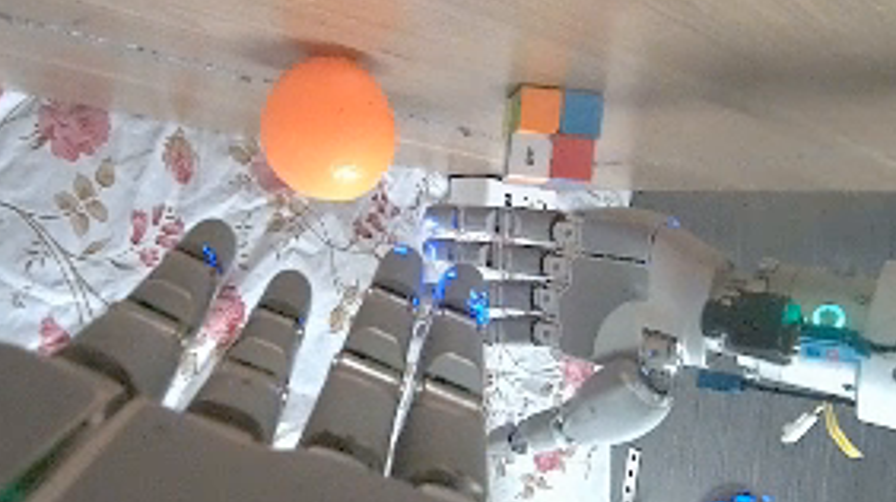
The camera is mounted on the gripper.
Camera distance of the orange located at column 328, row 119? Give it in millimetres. That's 376 mm.
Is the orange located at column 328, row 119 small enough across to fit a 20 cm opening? Yes.
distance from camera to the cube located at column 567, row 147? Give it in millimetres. 417 mm, roughly.
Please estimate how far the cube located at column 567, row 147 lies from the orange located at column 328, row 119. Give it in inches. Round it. Estimated: 6 in.
